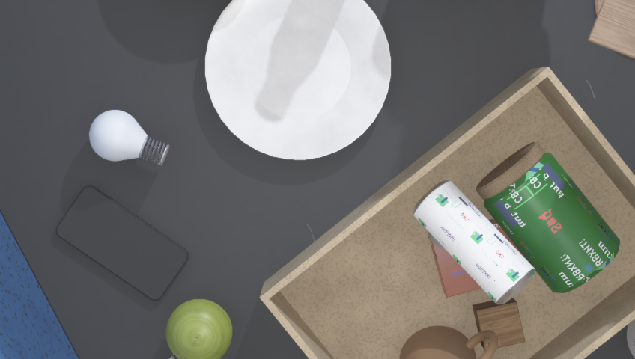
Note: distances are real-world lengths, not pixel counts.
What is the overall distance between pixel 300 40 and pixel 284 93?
6.1 centimetres

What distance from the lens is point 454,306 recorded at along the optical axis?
154.9cm

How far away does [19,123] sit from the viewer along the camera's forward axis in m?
1.541

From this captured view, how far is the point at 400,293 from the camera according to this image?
1.549 meters

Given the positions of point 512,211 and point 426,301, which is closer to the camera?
point 512,211

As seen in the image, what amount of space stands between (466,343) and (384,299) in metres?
0.108

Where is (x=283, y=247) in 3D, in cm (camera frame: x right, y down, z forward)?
(-3.8, 7.6, 154.9)

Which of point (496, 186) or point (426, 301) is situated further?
point (426, 301)

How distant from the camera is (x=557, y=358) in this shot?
1473 mm

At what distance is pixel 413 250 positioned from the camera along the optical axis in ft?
5.071

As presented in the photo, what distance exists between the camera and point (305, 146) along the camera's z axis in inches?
60.10

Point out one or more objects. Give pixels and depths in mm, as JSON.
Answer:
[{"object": "jar", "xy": [548, 218], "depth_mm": 1421}, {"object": "can", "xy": [473, 241], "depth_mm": 1402}]

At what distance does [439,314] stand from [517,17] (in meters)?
0.342

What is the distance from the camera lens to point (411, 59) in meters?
1.536

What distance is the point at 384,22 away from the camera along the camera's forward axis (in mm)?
1533

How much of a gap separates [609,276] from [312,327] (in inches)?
13.23

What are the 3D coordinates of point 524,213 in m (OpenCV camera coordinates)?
(0.213, 0.035, 1.425)

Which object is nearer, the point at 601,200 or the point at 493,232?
the point at 493,232
